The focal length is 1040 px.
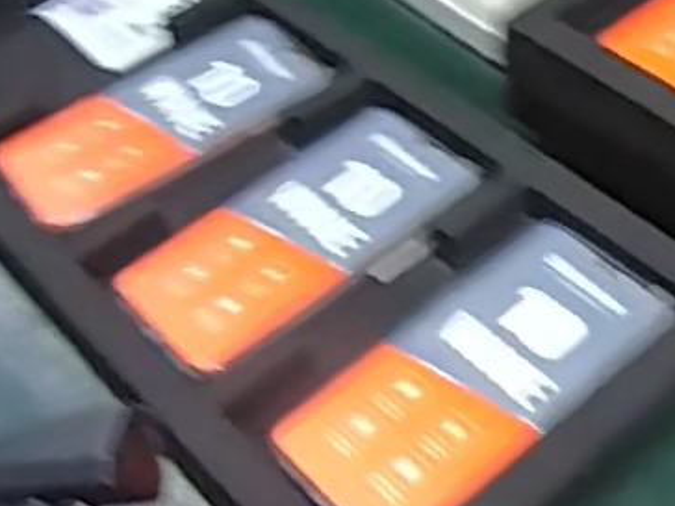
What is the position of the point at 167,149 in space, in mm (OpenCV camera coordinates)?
(-89, -54, 556)

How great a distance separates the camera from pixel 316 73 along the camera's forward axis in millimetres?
582

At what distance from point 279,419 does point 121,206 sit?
0.154 metres

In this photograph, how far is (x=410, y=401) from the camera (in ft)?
1.427

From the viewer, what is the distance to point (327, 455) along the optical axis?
422 mm

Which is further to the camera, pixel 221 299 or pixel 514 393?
pixel 221 299

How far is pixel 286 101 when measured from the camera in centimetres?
56.6

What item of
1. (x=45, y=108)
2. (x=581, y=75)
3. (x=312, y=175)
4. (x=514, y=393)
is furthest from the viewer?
(x=45, y=108)

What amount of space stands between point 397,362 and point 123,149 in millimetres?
206

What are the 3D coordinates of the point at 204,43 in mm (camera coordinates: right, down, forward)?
(-75, -120, 605)

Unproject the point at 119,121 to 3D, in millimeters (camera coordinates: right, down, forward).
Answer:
(-118, -71, 575)

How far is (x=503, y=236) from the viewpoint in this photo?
491 millimetres

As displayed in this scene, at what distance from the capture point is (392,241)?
499 millimetres

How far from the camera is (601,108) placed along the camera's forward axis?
0.478 m

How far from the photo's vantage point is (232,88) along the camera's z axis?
0.582m

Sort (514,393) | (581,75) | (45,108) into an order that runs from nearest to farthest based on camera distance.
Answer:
(514,393) → (581,75) → (45,108)

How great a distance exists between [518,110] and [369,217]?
0.098 meters

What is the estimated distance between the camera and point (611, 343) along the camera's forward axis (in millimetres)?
439

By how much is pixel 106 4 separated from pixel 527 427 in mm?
398

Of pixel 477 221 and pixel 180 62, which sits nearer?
pixel 477 221

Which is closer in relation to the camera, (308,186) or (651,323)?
(651,323)

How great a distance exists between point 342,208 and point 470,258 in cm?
6.9

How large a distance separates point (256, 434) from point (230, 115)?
0.204m
